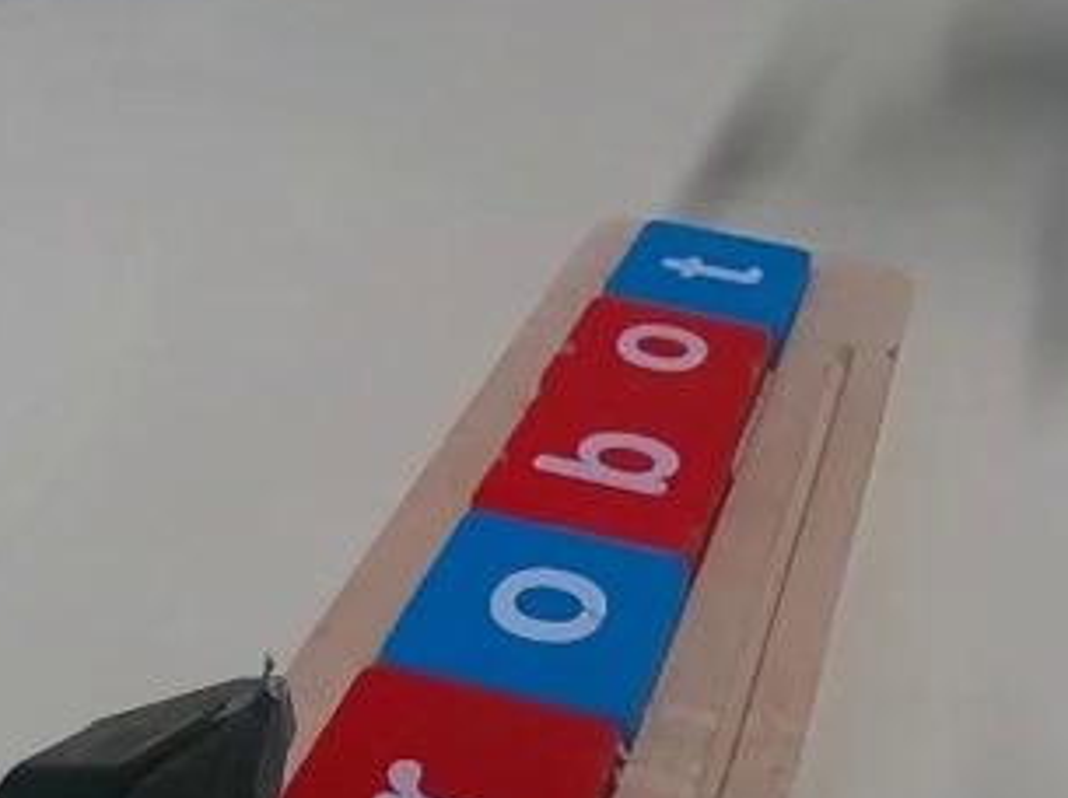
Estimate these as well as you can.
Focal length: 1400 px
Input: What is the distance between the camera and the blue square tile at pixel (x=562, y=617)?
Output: Approx. 16.8 centimeters.
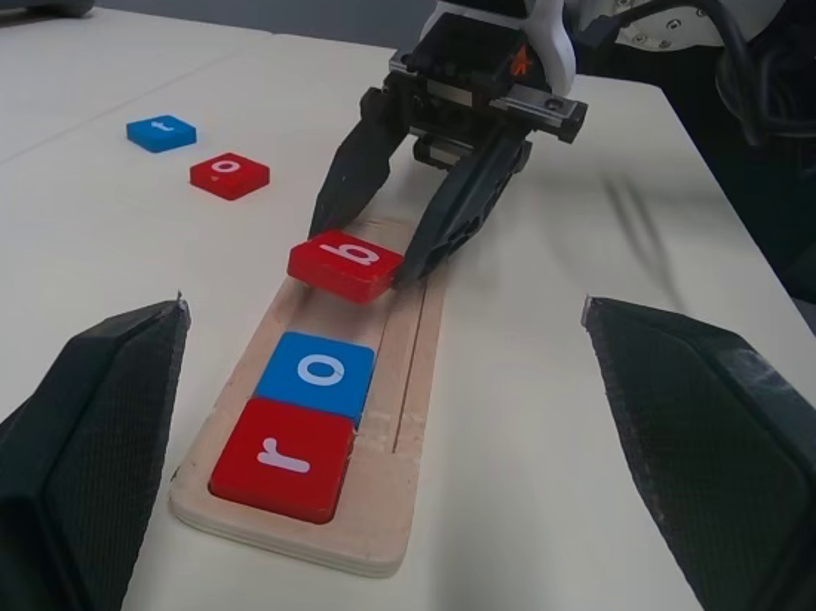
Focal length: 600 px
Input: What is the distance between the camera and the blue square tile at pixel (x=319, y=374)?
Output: Approx. 17.7 centimeters.
